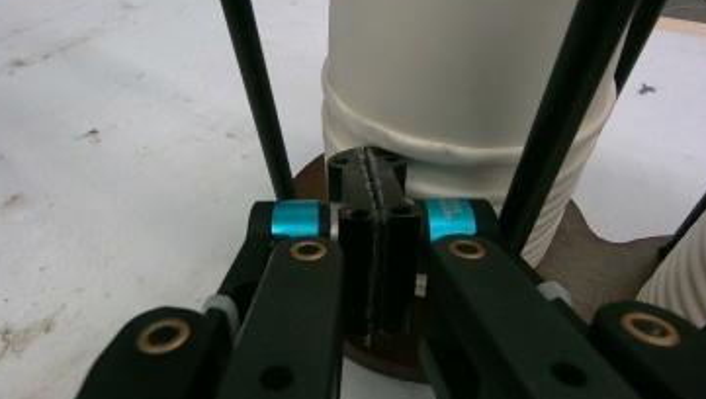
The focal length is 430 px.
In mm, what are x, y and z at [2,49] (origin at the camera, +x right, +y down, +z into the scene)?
(-248, -106, 287)

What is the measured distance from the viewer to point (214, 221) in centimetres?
16.7

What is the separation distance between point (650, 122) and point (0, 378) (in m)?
0.275

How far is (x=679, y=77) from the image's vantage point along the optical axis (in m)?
0.231

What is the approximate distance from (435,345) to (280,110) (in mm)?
174

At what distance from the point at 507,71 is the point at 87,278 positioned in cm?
15.3

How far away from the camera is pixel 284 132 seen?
0.684 ft

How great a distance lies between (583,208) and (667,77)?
119 mm

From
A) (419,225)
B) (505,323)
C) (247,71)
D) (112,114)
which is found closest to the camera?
(505,323)

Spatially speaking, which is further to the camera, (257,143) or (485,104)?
(257,143)

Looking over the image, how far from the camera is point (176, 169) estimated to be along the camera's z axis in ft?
0.627

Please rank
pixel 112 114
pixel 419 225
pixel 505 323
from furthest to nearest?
1. pixel 112 114
2. pixel 419 225
3. pixel 505 323

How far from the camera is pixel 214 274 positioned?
150mm

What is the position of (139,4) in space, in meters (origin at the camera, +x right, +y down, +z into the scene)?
(-0.173, -0.157, 0.335)

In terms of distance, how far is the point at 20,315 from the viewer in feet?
0.456

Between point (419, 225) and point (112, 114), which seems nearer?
point (419, 225)

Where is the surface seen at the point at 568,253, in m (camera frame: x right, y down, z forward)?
(0.070, 0.018, 0.143)

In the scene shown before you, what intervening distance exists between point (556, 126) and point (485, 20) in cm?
2.7

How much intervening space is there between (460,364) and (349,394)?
0.064 m

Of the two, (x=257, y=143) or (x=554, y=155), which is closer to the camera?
(x=554, y=155)

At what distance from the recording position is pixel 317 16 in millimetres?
304

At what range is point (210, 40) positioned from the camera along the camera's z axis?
0.933 ft

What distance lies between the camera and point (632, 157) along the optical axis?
188mm
